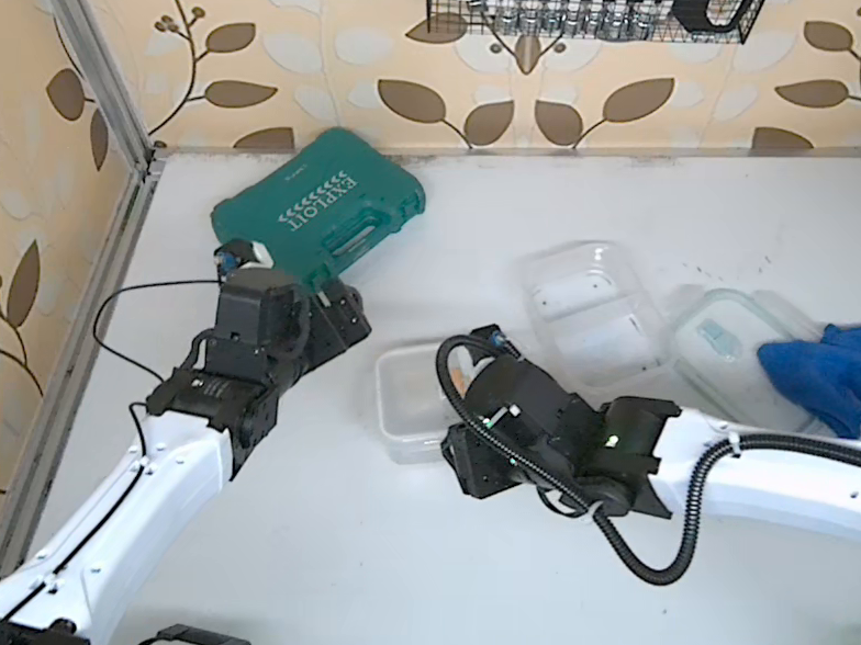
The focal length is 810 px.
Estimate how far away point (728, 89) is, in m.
1.181
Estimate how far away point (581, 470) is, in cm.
59.9
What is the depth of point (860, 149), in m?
1.256
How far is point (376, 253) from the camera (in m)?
1.106
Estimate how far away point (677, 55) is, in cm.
113.5
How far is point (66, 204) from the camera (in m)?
1.080
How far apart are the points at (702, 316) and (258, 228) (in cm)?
59.6
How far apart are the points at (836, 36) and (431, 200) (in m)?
0.603
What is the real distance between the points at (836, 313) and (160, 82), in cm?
98.5
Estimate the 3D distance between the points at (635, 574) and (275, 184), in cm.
76.2
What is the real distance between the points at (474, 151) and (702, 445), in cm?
77.6
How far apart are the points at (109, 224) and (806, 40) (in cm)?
103.7
